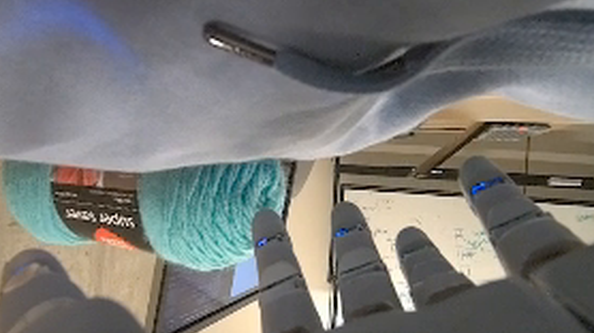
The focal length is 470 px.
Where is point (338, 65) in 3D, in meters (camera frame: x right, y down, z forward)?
(0.009, -0.022, 0.118)

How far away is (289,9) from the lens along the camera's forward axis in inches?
3.82

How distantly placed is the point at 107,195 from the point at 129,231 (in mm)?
30

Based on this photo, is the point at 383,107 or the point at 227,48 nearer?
the point at 227,48

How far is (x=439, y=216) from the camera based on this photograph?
7.030 feet

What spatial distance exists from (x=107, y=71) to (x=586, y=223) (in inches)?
90.73

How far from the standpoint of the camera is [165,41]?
0.354 feet

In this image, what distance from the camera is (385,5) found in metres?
0.094

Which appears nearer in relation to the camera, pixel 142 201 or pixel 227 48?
pixel 227 48

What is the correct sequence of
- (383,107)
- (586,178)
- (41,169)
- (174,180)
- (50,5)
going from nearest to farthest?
(50,5)
(383,107)
(174,180)
(41,169)
(586,178)

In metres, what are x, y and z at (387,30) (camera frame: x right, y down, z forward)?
(0.018, -0.026, 0.103)

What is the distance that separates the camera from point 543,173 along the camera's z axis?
7.083ft

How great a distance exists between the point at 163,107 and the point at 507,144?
226.7 cm

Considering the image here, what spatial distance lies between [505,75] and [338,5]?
0.353ft

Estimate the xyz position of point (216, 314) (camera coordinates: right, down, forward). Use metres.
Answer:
(-0.177, 0.296, 0.995)

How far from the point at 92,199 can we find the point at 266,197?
0.135 metres

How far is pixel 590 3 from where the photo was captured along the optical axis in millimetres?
113

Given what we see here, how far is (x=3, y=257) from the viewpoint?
130.1 cm

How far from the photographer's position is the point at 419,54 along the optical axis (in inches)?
4.61

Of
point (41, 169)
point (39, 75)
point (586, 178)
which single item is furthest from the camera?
point (586, 178)

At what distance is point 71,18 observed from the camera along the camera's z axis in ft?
0.323

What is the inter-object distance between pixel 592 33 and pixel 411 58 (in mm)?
37

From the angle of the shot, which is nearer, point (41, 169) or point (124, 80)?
point (124, 80)
